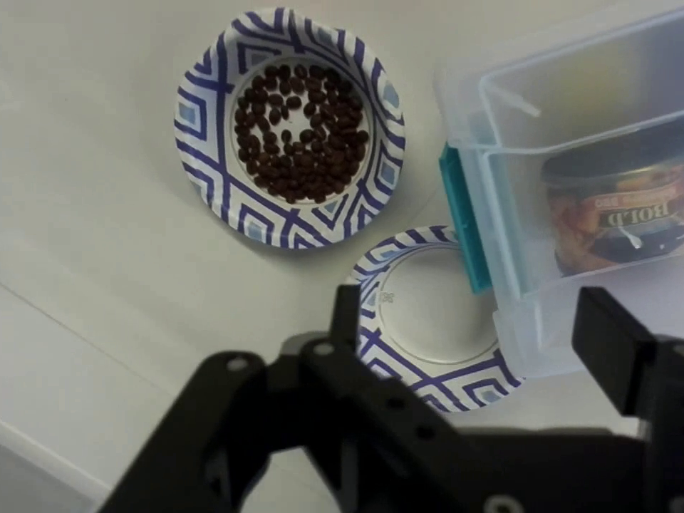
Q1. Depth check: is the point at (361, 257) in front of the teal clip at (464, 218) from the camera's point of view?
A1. No.

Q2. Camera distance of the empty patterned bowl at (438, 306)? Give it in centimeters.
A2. 40.3

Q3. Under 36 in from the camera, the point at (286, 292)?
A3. Yes.

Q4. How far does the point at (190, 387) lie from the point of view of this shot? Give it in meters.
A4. 0.107

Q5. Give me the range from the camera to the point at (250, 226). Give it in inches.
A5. 14.7

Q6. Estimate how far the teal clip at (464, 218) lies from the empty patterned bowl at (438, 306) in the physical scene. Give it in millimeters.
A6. 153

